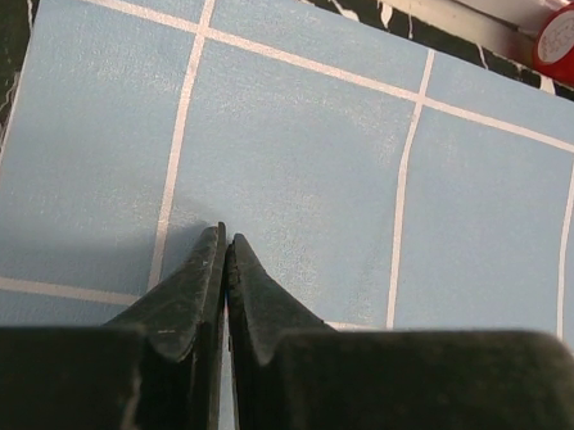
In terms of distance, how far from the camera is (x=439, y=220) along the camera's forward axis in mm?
188

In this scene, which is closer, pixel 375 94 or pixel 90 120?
pixel 90 120

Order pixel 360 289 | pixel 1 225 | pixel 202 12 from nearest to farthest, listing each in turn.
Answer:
pixel 1 225 < pixel 202 12 < pixel 360 289

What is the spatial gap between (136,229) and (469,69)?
5.49 inches

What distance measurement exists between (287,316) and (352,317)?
0.087 meters

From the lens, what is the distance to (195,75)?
0.150 metres

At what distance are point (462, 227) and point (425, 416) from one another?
0.553ft

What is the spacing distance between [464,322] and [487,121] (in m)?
0.076

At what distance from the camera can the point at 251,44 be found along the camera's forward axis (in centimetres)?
15.8

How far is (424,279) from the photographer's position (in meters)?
0.183

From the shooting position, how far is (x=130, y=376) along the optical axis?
0.118 ft

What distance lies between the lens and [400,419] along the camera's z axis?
32 millimetres

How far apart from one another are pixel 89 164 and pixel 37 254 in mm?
28

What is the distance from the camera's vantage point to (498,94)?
0.203m

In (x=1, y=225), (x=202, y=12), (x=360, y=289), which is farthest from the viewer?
(x=360, y=289)

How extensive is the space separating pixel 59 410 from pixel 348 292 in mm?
144

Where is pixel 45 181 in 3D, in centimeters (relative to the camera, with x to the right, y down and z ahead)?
(-6.5, -0.9, 13.0)

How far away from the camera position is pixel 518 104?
20.7 cm

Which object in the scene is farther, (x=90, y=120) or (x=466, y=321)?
(x=466, y=321)

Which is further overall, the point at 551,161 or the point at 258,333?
the point at 551,161

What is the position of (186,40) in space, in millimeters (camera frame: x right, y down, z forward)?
(-31, -54, 149)

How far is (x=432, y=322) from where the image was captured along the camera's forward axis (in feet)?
0.604

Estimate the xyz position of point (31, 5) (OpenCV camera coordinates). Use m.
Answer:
(-0.072, -0.059, 0.131)
